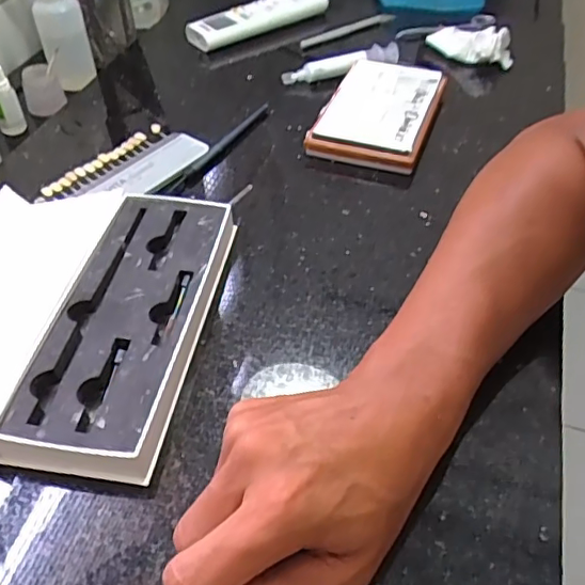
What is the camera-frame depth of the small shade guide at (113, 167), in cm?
52.1
